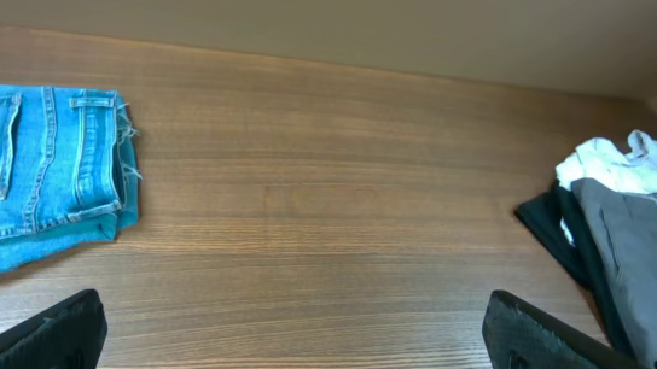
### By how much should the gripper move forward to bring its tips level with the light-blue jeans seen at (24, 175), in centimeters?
Around 30.1 centimeters to go.

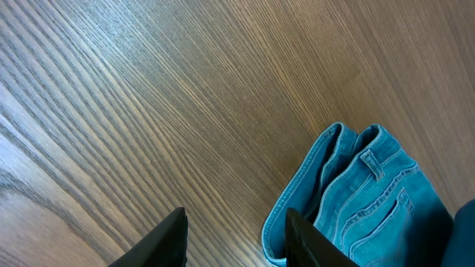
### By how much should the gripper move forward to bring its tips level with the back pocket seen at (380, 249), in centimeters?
Around 11.8 centimeters to go.

